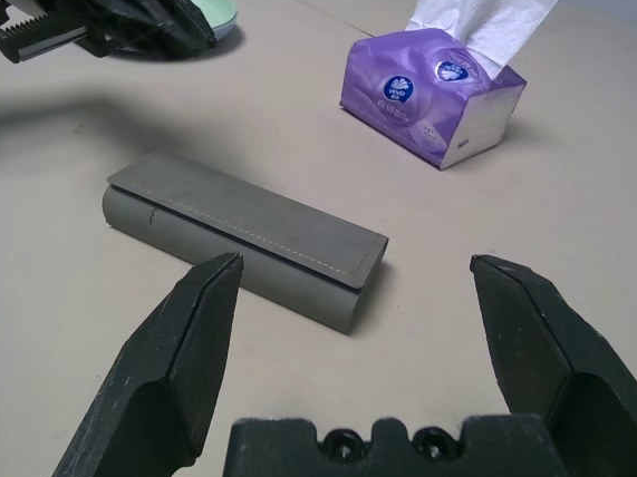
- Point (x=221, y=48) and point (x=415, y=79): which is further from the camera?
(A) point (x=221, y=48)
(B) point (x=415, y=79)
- (A)
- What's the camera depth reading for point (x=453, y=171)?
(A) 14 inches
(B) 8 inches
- (A)
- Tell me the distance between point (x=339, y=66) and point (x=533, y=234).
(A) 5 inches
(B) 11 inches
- (B)
